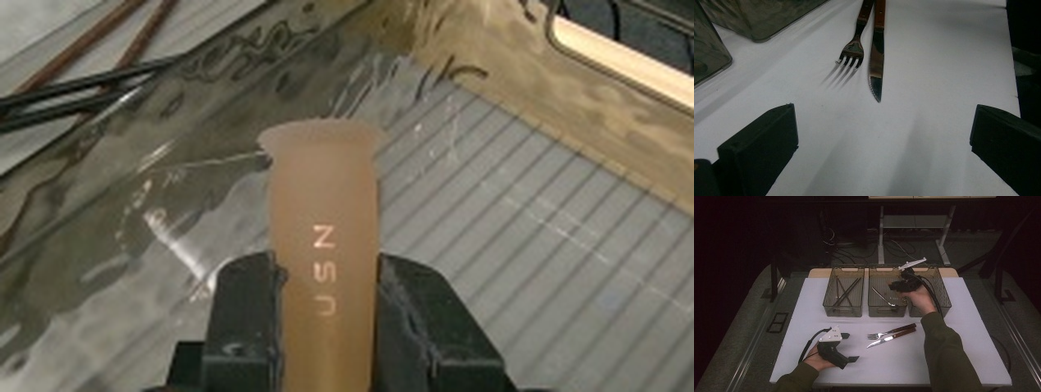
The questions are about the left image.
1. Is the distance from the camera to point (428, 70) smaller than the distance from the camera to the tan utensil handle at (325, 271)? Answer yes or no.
no
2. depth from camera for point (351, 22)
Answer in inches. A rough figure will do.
9
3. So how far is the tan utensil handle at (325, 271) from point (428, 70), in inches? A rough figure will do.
9
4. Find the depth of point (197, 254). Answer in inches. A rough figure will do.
9
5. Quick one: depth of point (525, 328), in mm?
236
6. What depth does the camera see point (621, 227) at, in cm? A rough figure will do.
26
